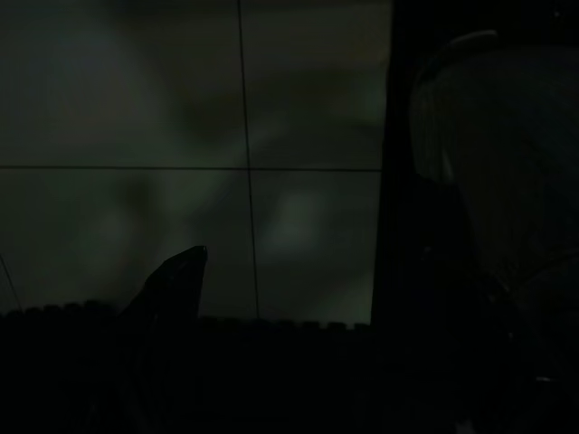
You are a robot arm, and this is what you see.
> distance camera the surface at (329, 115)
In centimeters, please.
54.8 centimeters.
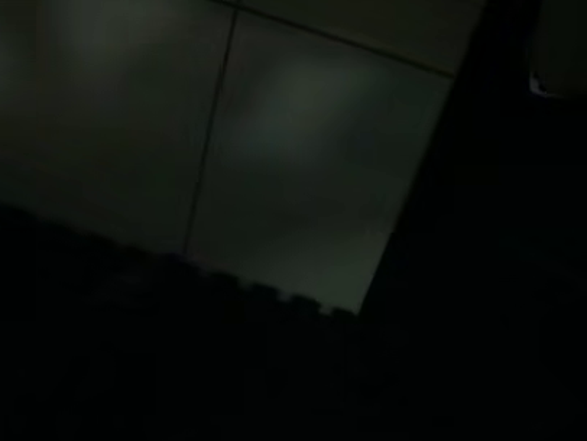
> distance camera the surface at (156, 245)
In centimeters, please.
66.2 centimeters.
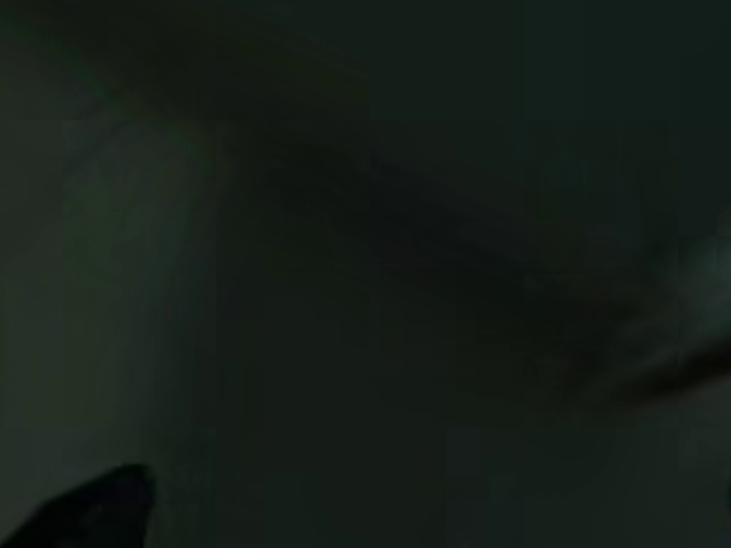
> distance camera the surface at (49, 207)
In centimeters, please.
93.4 centimeters.
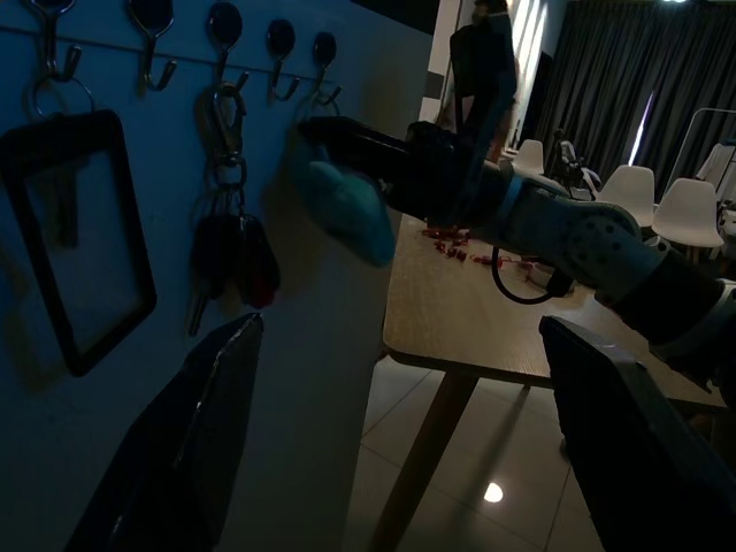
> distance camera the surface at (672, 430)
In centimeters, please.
7.1 centimeters.
